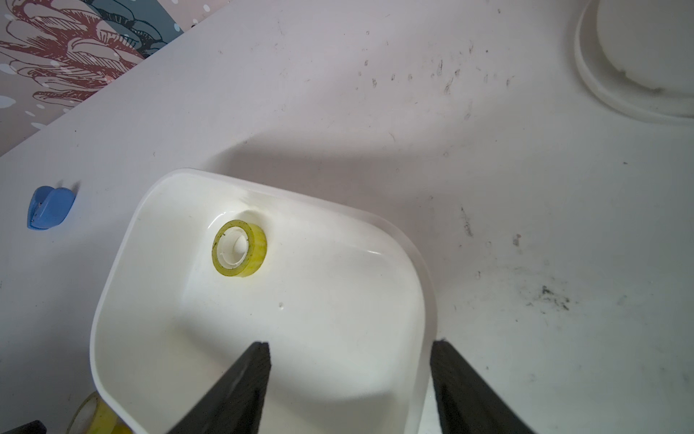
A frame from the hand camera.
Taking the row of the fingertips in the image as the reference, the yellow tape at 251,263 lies above it.
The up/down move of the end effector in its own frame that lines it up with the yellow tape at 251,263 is 2 inches down.
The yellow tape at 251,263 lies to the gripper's left.
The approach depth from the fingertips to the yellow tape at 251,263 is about 4 inches.
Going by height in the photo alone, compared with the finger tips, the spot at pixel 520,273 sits higher.
